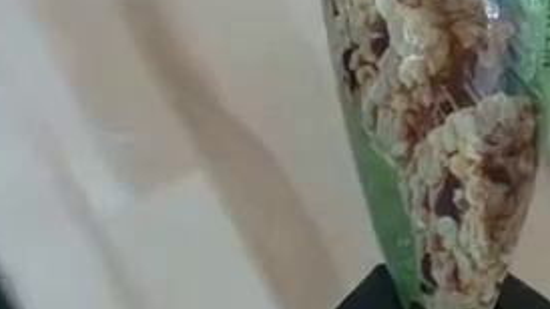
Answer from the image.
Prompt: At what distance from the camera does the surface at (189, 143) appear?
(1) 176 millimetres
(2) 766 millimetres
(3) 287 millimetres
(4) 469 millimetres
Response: 1

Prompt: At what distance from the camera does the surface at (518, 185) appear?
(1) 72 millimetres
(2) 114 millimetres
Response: 1

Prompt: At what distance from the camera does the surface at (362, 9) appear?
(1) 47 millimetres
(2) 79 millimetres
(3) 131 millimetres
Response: 2

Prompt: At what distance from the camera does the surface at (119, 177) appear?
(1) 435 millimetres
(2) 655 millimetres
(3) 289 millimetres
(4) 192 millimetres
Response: 4

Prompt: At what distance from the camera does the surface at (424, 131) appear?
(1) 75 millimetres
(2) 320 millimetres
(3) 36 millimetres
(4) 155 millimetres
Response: 1

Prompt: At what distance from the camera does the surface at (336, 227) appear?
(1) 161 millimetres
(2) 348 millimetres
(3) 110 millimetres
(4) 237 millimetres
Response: 1

